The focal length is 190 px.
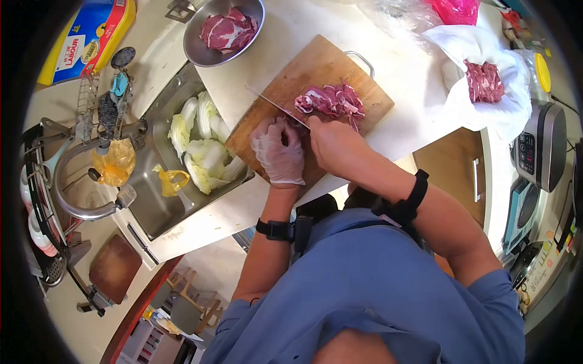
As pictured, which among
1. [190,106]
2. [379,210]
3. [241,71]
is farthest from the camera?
[190,106]

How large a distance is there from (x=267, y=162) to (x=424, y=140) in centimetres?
35.2

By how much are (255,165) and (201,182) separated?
0.865ft

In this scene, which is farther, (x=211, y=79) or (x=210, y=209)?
(x=210, y=209)

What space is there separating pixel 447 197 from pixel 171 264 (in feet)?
3.42

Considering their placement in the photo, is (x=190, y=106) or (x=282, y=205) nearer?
(x=282, y=205)

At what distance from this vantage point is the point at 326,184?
0.42 metres

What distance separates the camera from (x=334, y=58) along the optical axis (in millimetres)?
308

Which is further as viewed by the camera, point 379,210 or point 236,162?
point 236,162

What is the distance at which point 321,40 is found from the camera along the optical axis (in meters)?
0.29

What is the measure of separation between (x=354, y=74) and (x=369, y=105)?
0.228ft

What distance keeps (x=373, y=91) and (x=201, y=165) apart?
0.53 meters

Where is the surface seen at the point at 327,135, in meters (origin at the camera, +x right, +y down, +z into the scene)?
(0.038, -0.073, 0.270)

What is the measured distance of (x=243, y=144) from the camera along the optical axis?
1.266ft

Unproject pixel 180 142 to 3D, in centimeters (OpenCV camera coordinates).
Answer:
(-39.8, -13.7, 50.9)

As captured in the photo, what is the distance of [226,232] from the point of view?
20.26 inches

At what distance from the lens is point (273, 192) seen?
356mm

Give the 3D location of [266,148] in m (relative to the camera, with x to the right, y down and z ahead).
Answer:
(-0.064, -0.065, 0.324)

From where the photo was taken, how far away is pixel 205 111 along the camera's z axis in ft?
1.50

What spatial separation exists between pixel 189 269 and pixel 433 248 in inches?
96.92

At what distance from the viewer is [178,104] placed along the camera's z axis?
0.46 metres

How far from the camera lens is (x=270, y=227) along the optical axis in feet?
1.10

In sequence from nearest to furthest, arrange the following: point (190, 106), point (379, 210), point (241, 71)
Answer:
point (379, 210) → point (241, 71) → point (190, 106)
